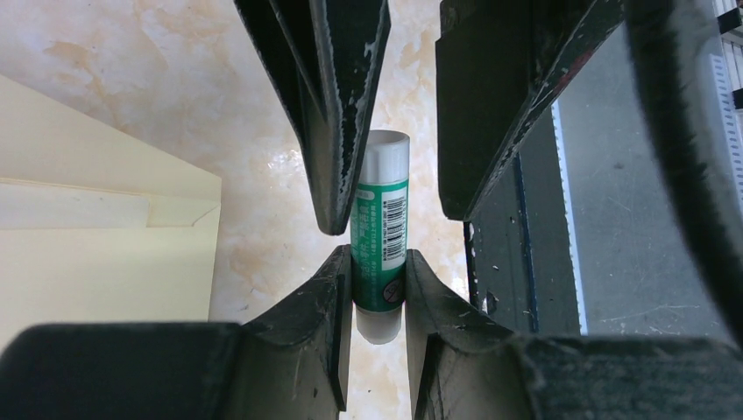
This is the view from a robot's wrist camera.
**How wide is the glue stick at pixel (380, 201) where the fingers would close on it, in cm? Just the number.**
1.9

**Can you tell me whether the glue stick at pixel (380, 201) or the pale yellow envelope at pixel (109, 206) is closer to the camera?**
glue stick

